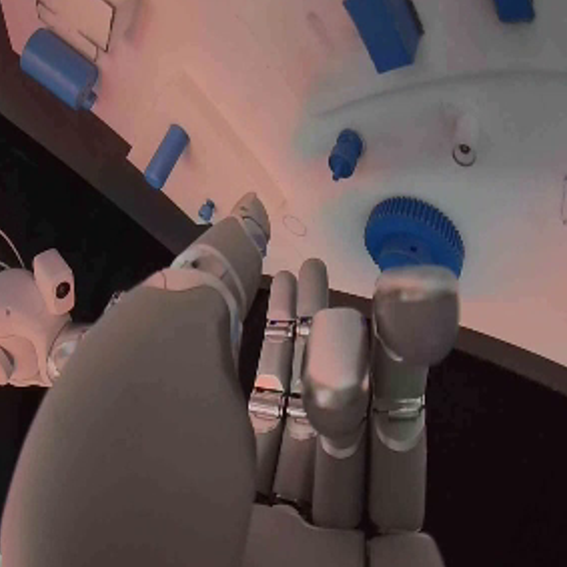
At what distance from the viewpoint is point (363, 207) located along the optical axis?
177mm

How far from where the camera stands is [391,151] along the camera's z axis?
13.3cm

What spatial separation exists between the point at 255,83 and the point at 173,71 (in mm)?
55

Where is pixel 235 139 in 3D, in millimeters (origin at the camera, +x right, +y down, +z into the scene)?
(-29, -78, 176)

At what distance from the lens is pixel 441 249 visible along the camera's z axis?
0.461 ft

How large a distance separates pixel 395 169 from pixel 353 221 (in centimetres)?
5.6

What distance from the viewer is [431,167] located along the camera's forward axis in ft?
0.412

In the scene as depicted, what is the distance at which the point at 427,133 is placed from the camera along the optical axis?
11.4cm

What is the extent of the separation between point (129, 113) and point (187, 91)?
8.2 cm

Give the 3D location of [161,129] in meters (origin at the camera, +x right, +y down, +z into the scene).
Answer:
(-0.090, -0.101, 0.192)

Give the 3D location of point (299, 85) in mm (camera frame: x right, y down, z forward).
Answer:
(11, -78, 126)

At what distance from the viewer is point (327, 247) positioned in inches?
9.30

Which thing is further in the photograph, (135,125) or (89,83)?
(135,125)

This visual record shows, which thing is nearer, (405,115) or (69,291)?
(405,115)

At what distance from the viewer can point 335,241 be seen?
225 mm

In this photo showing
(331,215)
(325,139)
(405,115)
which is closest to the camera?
(405,115)

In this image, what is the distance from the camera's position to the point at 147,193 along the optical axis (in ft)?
1.134

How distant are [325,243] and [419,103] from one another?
13.5 centimetres

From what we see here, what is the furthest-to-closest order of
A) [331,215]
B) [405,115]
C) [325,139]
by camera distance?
[331,215]
[325,139]
[405,115]

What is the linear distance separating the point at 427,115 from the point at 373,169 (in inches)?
1.77

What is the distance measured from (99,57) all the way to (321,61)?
0.157m

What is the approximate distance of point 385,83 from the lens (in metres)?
0.107
